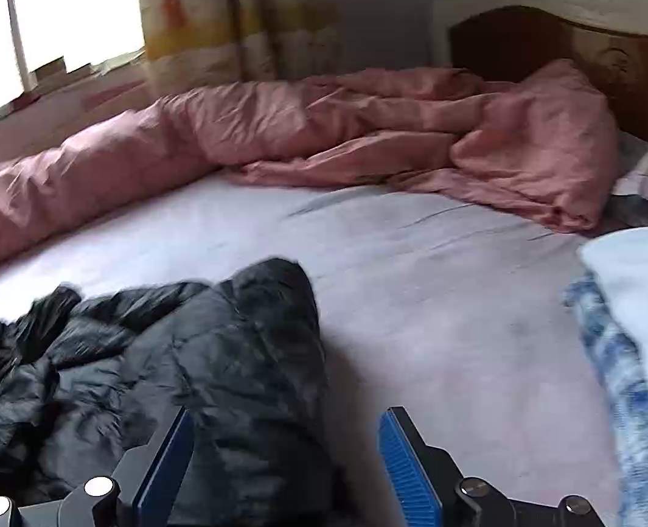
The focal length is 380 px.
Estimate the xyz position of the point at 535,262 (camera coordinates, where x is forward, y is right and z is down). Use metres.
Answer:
(0.367, 0.232, -0.008)

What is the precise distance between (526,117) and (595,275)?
1.253ft

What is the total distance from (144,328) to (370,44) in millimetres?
1212

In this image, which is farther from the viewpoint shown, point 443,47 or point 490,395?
point 443,47

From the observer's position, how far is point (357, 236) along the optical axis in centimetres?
45.2

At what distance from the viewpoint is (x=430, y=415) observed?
22.4cm

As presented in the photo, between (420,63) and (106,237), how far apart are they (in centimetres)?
119.3

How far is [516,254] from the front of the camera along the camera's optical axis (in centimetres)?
38.3

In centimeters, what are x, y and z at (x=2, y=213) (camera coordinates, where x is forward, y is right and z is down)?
(60.4, -70.3, -14.3)

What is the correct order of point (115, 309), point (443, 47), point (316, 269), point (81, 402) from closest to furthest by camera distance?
point (81, 402)
point (115, 309)
point (316, 269)
point (443, 47)

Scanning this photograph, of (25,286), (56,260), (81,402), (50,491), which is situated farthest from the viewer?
(56,260)

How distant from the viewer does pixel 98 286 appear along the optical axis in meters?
0.438

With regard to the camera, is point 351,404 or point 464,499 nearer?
point 464,499

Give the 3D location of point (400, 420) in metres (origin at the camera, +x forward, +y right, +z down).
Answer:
(0.102, 0.023, 0.045)

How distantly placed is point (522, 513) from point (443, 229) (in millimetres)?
409

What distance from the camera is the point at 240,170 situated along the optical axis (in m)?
0.737

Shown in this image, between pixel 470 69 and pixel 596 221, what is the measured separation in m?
0.894

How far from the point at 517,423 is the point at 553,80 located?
23.62 inches

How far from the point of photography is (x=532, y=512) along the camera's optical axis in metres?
0.063

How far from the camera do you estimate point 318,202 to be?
1.837ft

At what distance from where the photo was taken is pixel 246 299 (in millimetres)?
225

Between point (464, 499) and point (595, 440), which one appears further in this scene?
point (595, 440)

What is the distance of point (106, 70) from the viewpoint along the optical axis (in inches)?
34.11
